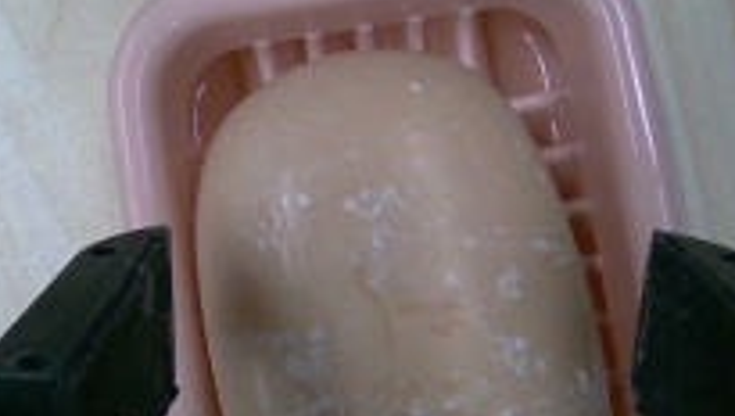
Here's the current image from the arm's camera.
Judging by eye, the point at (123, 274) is 8.1 cm from the camera.
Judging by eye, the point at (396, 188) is 11.2 cm from the camera.
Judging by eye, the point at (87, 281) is 7.9 cm from the camera.
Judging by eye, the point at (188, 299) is 12.1 cm from the camera.
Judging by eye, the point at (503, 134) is 11.8 cm from the camera.
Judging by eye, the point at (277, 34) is 12.5 cm from the camera.
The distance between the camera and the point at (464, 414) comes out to 11.0 cm.
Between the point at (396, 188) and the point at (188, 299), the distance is 3.7 cm.
